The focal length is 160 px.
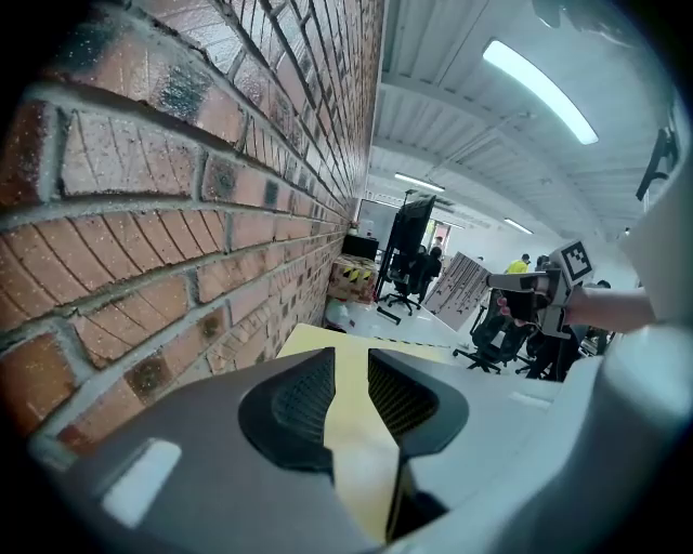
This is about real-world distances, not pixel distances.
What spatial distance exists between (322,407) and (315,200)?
0.518 metres

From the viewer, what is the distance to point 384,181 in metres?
4.126

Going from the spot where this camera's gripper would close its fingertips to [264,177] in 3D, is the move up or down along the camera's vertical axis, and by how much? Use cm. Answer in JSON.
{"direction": "up", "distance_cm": 19.4}

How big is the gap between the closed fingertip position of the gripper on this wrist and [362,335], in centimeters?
164.1

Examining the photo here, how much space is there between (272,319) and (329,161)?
1.760 ft

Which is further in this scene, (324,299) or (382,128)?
(382,128)

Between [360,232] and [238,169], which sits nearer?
[238,169]

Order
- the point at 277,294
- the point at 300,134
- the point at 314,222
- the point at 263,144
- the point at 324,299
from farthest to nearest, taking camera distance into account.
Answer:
1. the point at 324,299
2. the point at 314,222
3. the point at 277,294
4. the point at 300,134
5. the point at 263,144

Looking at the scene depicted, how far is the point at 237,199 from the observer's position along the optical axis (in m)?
0.174

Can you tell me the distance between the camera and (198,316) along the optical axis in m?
0.148

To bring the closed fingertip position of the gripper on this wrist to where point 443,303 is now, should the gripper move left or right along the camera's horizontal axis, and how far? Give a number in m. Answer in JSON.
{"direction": "right", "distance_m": 0.172}

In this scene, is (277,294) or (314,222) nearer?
(277,294)

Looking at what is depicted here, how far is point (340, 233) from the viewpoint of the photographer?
4.528 feet

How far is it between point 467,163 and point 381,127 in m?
1.769

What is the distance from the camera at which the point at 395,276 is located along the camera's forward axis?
2271mm

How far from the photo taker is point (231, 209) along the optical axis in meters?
0.168

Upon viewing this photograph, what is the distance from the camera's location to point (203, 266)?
0.480ft

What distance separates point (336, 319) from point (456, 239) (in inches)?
159.42

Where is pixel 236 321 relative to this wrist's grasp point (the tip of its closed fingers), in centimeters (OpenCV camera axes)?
(-18.9, 2.9, 11.8)

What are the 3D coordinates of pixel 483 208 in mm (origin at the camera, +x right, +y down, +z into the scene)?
(3604, -1678, 3510)

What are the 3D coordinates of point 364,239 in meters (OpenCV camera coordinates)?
(0.184, -0.370, 1.914)

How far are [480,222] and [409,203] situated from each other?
3318 millimetres

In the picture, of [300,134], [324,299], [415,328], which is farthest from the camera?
[415,328]

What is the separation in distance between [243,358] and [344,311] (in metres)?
1.254

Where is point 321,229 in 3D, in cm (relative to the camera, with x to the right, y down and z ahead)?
(-11.7, -17.3, 67.6)

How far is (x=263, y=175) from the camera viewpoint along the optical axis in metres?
0.209

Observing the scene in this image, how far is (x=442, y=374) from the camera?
0.062 metres
